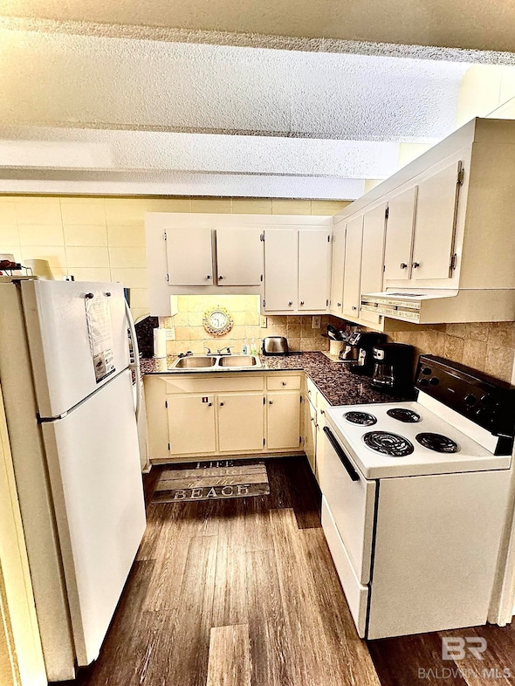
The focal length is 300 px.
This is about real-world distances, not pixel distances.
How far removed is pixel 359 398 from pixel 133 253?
260cm

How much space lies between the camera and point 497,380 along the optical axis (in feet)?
4.66

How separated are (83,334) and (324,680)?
5.92 ft

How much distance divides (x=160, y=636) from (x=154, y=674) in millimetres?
146

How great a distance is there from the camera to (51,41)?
1178 mm

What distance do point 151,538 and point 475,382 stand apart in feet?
7.21

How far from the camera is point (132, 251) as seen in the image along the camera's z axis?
3.10 m

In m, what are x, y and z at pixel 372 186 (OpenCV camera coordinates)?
(1.10, -1.49, 2.76)

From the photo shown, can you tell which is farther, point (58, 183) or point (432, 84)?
point (58, 183)

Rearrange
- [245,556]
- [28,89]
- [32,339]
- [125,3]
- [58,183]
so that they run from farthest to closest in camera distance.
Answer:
[58,183]
[245,556]
[28,89]
[32,339]
[125,3]

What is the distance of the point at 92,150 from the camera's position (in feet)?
6.83

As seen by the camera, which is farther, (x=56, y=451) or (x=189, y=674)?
(x=189, y=674)

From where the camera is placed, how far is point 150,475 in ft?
9.01

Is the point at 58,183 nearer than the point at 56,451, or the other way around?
the point at 56,451

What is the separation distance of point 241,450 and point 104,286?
1966 millimetres

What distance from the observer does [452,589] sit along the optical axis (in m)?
1.44

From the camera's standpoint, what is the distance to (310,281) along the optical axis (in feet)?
9.68

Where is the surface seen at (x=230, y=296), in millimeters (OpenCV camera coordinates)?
(-279, -505, 3196)

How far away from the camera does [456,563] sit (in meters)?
1.41

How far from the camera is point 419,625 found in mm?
1461

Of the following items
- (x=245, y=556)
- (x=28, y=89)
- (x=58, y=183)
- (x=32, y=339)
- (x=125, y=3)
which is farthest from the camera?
(x=58, y=183)

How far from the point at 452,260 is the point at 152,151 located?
6.64 feet

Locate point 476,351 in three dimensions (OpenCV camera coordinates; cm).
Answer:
(117, 4, 156)
